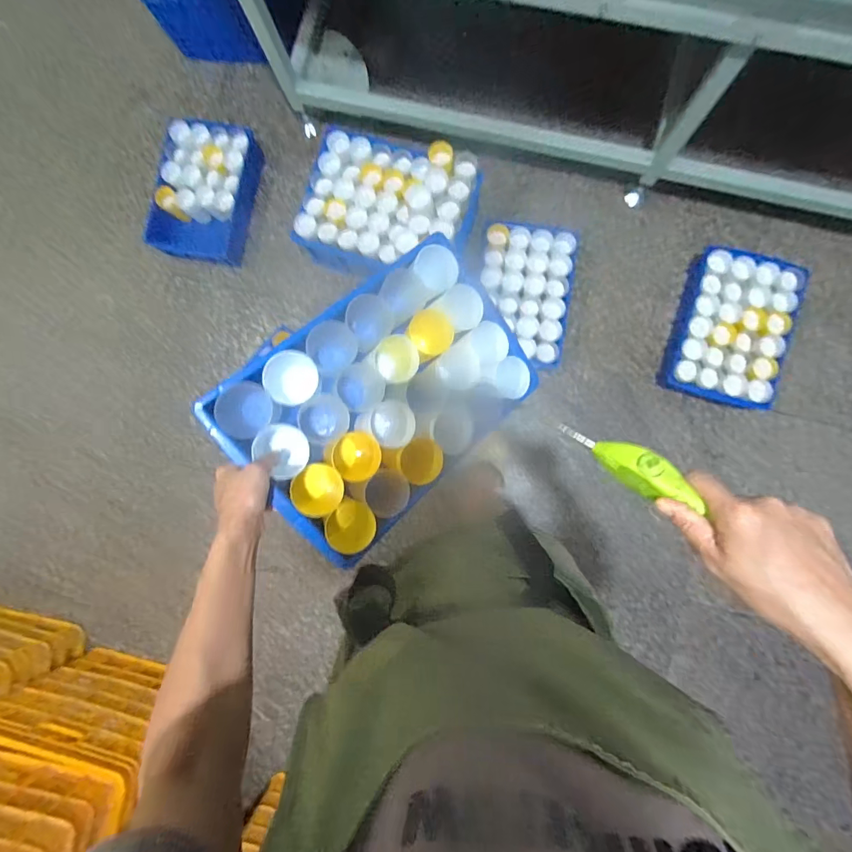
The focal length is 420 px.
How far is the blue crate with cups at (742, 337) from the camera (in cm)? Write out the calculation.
Edges: (755, 253), (711, 402)
Physical size ≈ 43.1 cm
Size in the image = √((755 - 711)² + (402 - 253)²) = 155 px
Depth = focal length × physical size / size in the image = 420 × 43.1 / 155 = 116.8 cm
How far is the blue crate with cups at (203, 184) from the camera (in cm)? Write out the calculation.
Edges: (221, 123), (191, 260)
Physical size ≈ 43.8 cm
Size in the image = √((221 - 191)² + (260 - 123)²) = 140 px
Depth = focal length × physical size / size in the image = 420 × 43.8 / 140 = 131.4 cm
